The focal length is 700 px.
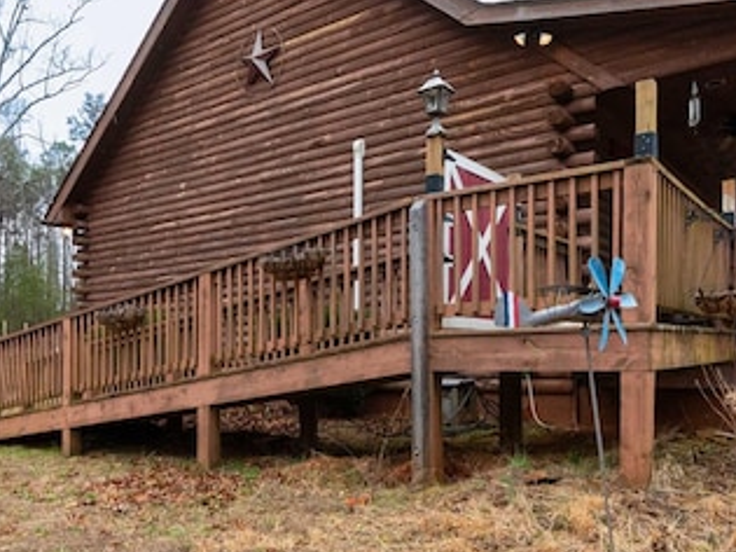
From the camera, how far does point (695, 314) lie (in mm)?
5284

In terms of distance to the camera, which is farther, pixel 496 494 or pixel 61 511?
pixel 61 511

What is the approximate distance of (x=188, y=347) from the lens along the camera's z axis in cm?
601

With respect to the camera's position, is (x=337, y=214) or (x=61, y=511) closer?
(x=61, y=511)

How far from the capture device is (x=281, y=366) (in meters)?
5.37

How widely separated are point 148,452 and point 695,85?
6.57m

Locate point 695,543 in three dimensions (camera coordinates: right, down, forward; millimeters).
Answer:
(1507, 1241, 3351)

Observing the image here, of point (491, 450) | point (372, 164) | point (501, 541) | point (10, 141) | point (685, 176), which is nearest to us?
point (501, 541)

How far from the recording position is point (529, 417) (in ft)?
22.2

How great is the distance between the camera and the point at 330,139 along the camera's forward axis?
8.73m

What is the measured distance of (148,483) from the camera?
556cm

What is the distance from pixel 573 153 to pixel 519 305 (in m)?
3.15

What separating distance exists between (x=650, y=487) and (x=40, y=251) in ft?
114

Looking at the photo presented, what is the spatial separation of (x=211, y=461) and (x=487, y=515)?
2947 mm

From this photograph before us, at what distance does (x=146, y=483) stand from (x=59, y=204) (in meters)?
7.56

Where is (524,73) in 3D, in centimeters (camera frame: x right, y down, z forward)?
(157, -205, 727)

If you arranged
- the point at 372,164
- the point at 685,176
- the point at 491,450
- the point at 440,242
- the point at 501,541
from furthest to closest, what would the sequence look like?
the point at 685,176 → the point at 372,164 → the point at 491,450 → the point at 440,242 → the point at 501,541

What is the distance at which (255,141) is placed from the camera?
9494 millimetres

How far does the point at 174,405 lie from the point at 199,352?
61 cm

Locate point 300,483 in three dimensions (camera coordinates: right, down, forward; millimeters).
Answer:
(-513, 1529, 5169)

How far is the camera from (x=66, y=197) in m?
11.6

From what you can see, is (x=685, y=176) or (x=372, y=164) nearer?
(x=372, y=164)

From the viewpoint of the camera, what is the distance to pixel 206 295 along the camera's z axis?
587cm
